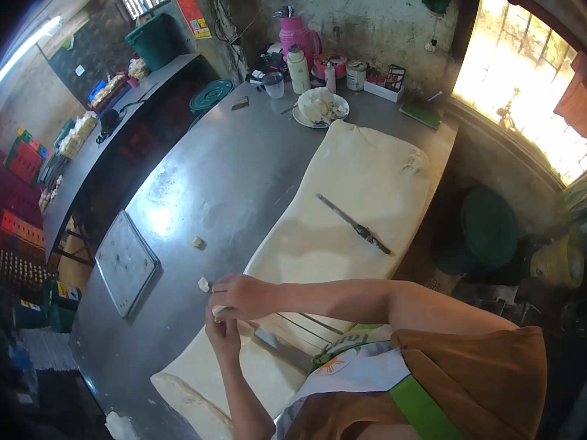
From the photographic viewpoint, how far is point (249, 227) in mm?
772

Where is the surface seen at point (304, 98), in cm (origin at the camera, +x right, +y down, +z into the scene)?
(4.2, -52.1, 86.5)

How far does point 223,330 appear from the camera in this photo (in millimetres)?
398

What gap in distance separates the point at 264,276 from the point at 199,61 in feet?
6.841

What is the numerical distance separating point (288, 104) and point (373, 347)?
1050mm

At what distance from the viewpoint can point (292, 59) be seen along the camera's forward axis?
831mm

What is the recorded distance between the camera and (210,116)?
1072mm

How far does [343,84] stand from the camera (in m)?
0.982

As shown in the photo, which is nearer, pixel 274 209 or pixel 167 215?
pixel 274 209

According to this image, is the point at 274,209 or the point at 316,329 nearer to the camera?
the point at 316,329

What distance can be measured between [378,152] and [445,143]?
1.181 ft

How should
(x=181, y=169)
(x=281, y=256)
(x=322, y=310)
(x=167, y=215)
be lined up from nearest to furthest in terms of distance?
(x=322, y=310) < (x=281, y=256) < (x=167, y=215) < (x=181, y=169)

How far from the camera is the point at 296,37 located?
0.773 m

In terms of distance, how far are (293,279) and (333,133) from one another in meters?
0.565

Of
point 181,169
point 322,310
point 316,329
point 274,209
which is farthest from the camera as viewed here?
point 181,169

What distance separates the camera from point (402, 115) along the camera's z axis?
33.77 inches

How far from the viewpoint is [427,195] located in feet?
2.297

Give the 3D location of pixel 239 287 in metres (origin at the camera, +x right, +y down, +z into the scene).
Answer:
(-0.099, 0.122, 0.392)

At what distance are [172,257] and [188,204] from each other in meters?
0.229

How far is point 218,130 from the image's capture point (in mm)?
1024

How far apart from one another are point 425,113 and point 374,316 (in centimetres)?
93.1

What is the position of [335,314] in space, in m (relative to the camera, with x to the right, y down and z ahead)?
(0.072, 0.165, 0.366)

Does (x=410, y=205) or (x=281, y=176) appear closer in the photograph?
(x=410, y=205)
